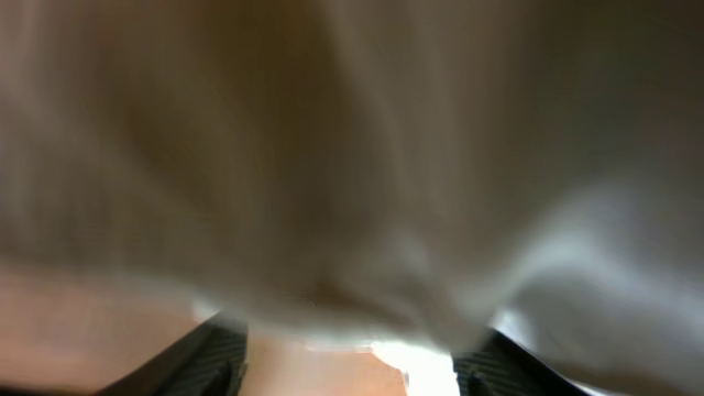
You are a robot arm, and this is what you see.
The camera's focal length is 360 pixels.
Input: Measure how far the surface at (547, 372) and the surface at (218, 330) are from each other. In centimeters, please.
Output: 6.5 cm
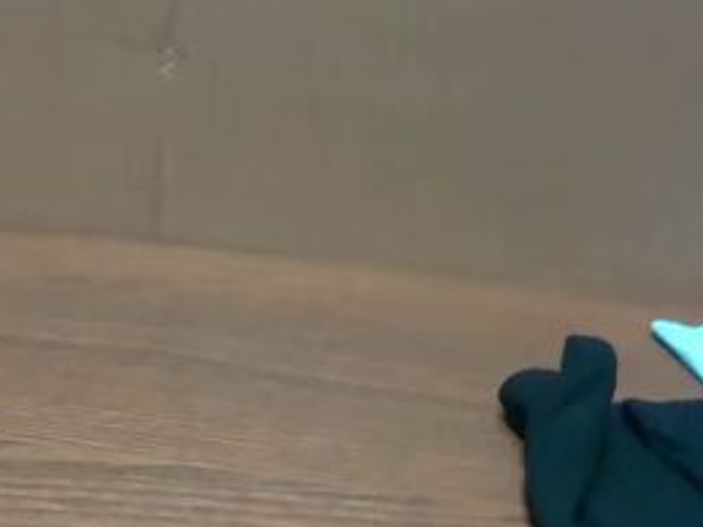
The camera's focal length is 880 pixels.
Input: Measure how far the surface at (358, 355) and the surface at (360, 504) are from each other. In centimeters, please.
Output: 13.3 cm
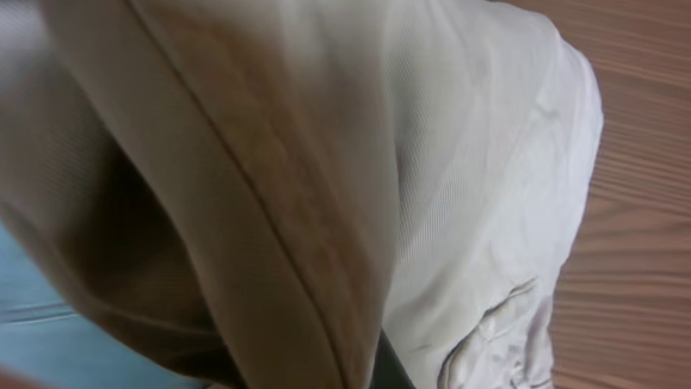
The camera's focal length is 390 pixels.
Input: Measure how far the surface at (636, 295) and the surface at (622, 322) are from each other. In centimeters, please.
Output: 2.2 cm
